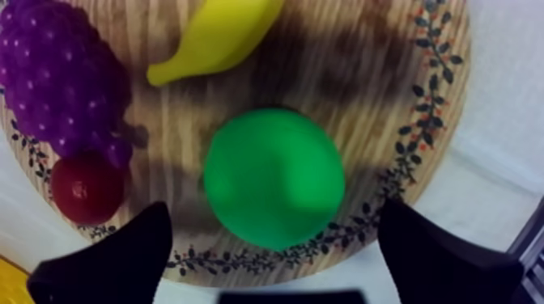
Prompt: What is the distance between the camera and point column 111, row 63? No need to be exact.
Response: ~6 inches

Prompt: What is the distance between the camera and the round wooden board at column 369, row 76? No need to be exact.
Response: ~7 inches

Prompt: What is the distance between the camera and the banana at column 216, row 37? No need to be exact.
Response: ~6 inches

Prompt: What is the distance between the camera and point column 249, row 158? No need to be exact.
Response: ~5 inches

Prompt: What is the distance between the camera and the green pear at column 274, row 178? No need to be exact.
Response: ~5 inches

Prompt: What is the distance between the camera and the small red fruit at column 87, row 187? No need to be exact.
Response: ~6 inches

